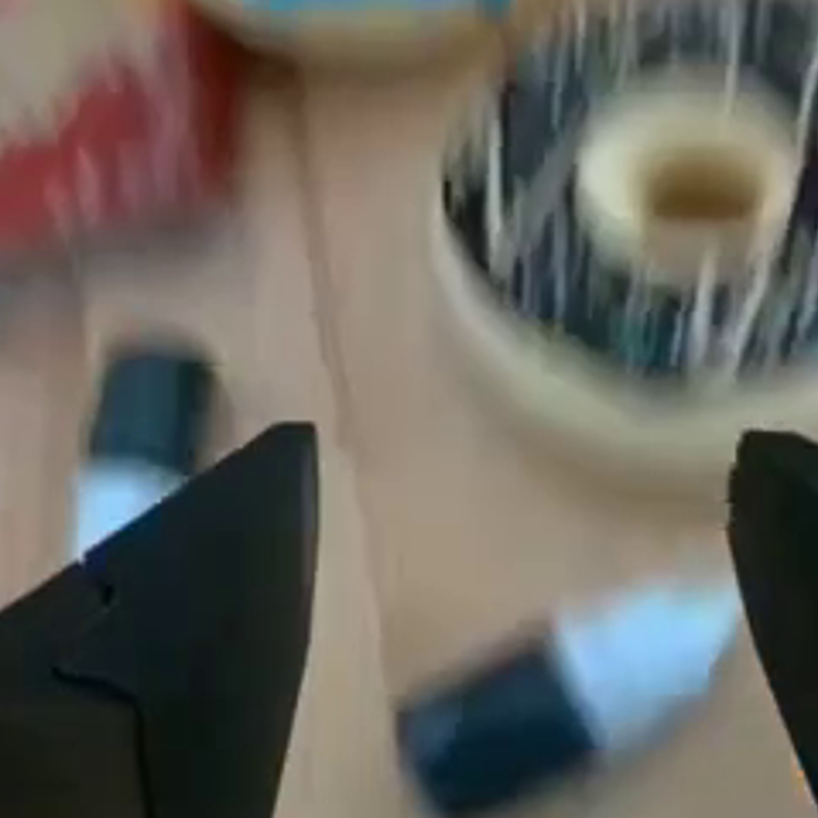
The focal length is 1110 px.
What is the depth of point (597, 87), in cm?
17.4
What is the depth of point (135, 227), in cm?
20.9
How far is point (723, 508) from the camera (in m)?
0.164
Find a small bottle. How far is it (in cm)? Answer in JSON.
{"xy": [569, 699], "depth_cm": 14.7}
